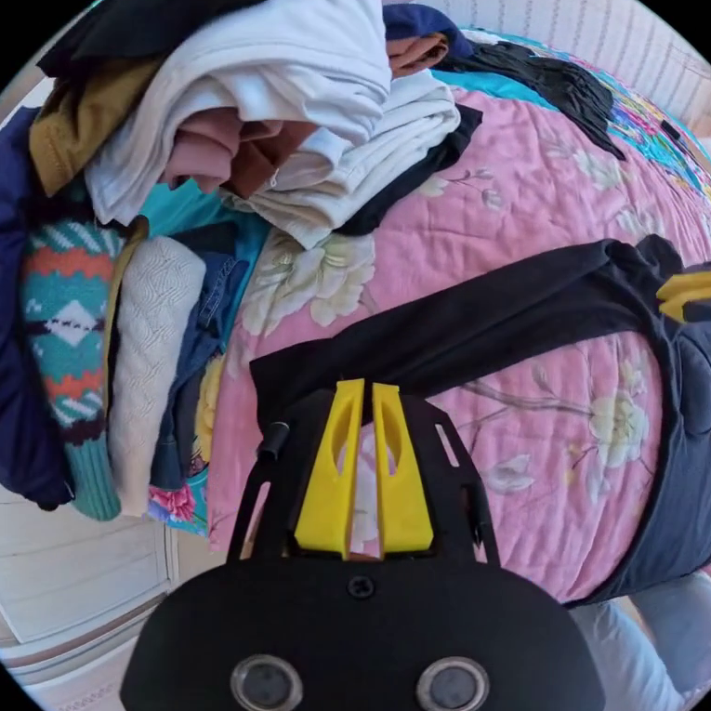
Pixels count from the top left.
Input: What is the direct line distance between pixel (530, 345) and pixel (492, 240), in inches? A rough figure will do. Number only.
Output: 6
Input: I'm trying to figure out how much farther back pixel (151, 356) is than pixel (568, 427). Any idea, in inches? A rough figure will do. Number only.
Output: 2
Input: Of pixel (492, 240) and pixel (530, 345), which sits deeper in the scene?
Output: pixel (492, 240)
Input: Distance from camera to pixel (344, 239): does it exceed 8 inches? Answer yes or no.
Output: Yes
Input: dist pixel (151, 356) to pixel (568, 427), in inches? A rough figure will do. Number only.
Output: 20
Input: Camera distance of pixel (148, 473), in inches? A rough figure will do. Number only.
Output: 11
